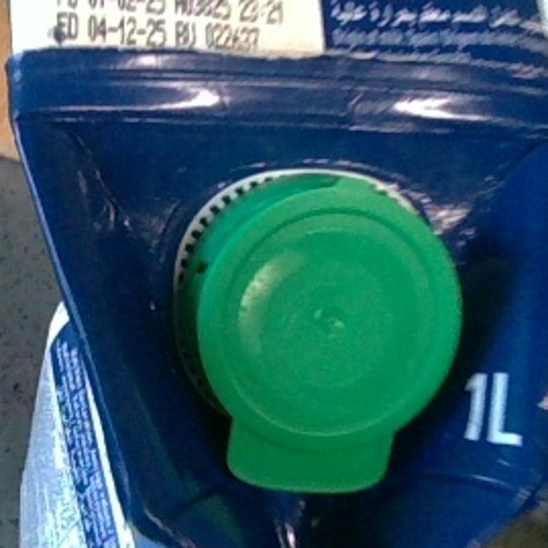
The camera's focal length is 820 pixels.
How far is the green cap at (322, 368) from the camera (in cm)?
8.2
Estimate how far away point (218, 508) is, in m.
0.08
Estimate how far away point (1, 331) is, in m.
0.28
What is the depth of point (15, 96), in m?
0.08
